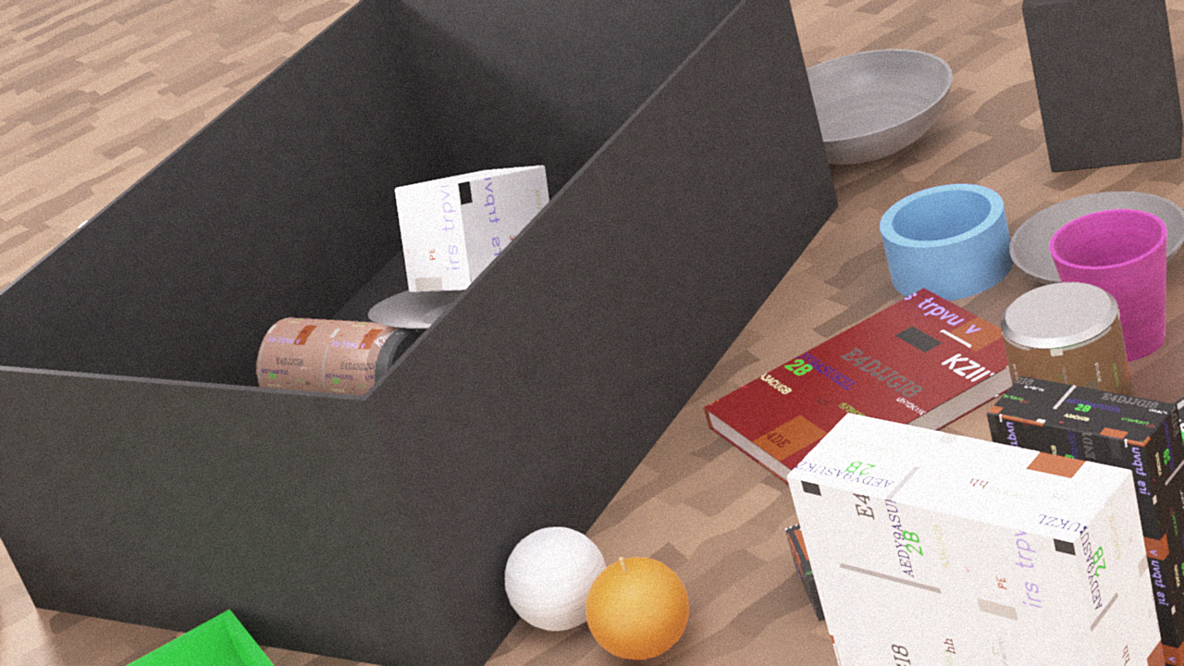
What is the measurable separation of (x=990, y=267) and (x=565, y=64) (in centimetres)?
43.6

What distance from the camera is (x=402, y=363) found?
129.7 cm

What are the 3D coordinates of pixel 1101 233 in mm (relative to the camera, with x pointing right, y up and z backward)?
(357, 70, -1502)

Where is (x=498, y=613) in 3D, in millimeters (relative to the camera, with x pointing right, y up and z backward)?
(-61, -183, -1396)

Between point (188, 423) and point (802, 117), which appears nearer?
point (188, 423)

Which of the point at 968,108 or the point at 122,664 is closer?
the point at 122,664

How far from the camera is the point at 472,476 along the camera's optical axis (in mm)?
1364

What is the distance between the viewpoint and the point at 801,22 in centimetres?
213.7

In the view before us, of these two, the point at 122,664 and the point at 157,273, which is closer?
the point at 122,664

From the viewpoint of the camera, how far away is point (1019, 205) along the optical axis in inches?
67.23

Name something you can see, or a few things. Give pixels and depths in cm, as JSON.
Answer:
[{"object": "cup", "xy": [1124, 279], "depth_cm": 143.8}, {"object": "bowl", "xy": [877, 101], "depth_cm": 191.3}]

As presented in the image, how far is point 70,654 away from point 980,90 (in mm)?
924

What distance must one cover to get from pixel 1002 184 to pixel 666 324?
13.99 inches

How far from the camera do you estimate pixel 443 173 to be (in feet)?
6.502

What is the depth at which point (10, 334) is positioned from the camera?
5.087 feet

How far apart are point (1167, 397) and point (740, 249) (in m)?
0.362

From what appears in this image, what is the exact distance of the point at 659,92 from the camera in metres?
1.535

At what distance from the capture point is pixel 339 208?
185.8cm
